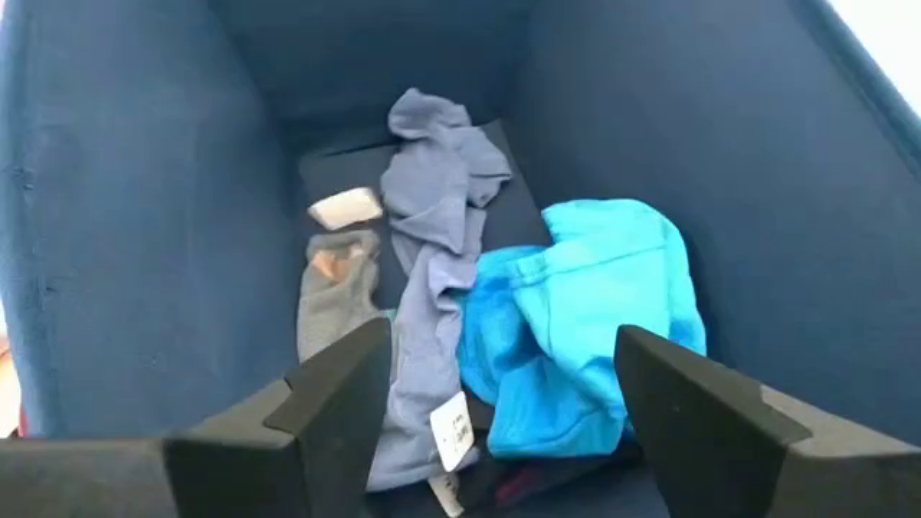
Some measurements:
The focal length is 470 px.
With respect to the white label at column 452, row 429, the fingertips show up on the right side of the frame.
Relative to the teal cloth at column 554, row 295, the gripper is on the left.
In image terms, the vertical direction the white label must move to reach the teal cloth at column 554, row 295 is up.
